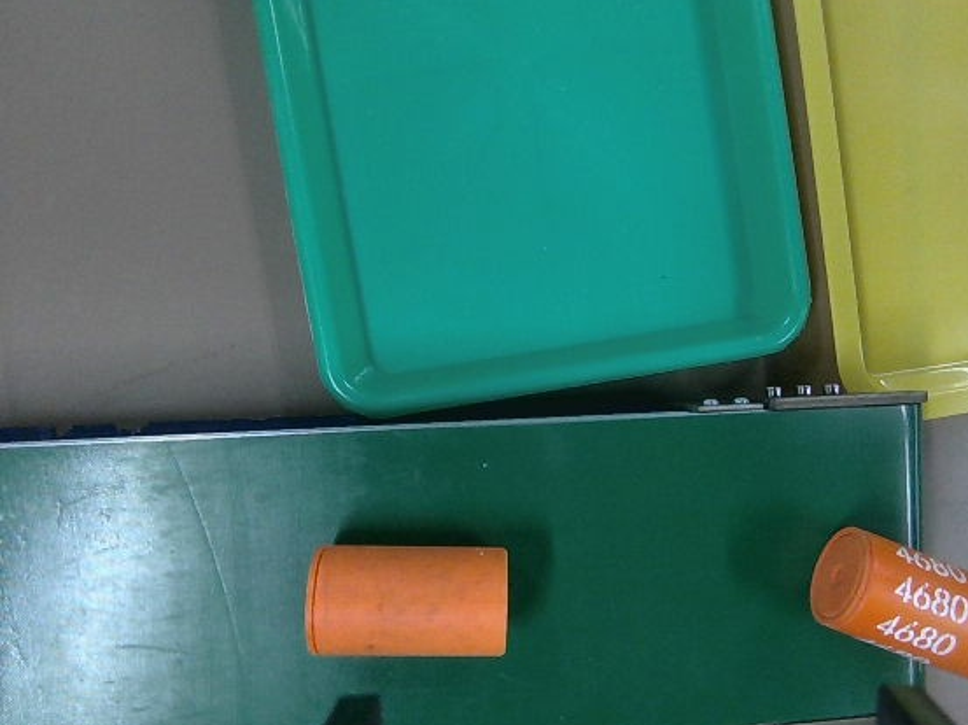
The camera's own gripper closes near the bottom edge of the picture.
claw tip to the orange cylinder seen at (893, 598) distance: 22.8 centimetres
sideways move to the green tray seen at (543, 191): left by 2.3 centimetres
the green tray seen at (543, 191) depth: 42.5 centimetres
gripper-frame vertical shift to the green tray seen at (543, 191): up by 14.4 centimetres
